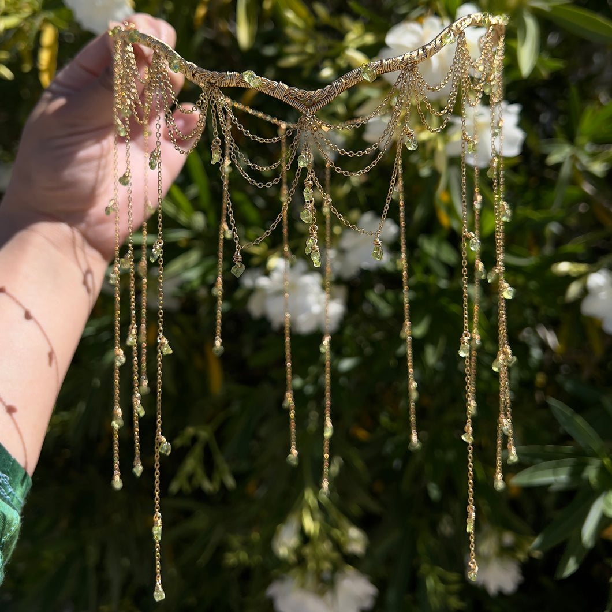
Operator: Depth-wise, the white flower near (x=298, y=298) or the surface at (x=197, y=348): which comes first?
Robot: The white flower near (x=298, y=298), by the look of it.
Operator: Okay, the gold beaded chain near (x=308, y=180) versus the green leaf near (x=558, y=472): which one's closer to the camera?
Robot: The gold beaded chain is closer to the camera.
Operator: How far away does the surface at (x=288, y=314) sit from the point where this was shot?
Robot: About 54.9 cm.
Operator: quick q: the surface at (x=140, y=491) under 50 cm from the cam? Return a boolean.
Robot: false
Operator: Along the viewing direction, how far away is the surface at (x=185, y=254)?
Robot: About 60.1 cm.
